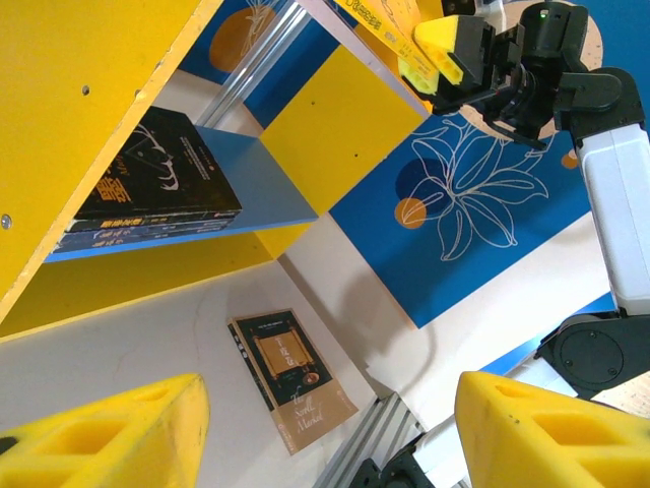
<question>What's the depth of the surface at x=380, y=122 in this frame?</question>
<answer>67.7 centimeters</answer>
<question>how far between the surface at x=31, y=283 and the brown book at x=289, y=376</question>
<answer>35.5 centimeters</answer>
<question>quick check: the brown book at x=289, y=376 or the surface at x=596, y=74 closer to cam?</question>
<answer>The surface at x=596, y=74</answer>
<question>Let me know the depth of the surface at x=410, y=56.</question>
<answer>34.6 centimeters</answer>
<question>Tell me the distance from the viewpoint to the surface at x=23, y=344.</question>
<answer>38.4 centimeters</answer>
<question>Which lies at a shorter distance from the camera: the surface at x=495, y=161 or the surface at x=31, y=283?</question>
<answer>The surface at x=31, y=283</answer>
